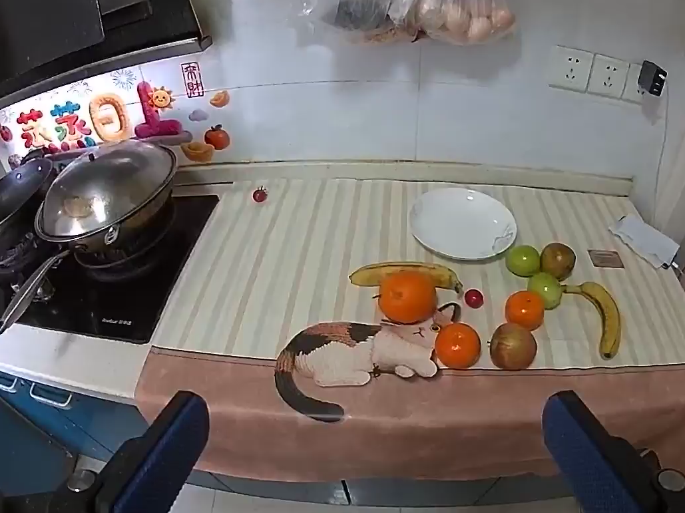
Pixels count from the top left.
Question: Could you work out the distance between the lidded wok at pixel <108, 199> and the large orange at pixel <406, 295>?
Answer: 53.7 centimetres

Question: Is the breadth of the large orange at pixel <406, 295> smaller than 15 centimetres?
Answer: yes

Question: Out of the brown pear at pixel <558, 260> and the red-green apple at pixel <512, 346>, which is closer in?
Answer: the red-green apple

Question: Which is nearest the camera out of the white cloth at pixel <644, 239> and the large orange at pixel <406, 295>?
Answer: the large orange

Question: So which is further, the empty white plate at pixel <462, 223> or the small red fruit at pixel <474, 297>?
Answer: the empty white plate

